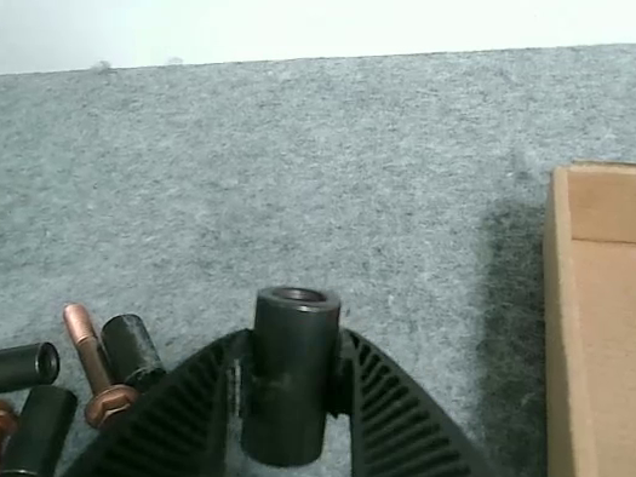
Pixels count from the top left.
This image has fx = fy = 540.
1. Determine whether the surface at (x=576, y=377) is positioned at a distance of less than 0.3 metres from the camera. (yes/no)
yes
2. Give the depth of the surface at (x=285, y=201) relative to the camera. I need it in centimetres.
about 29.8 centimetres
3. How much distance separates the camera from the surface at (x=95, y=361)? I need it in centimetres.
about 22.3 centimetres
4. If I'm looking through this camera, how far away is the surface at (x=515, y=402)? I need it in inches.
about 7.8 inches
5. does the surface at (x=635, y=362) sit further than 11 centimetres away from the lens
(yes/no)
yes
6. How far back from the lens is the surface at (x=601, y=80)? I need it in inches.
about 13.8 inches
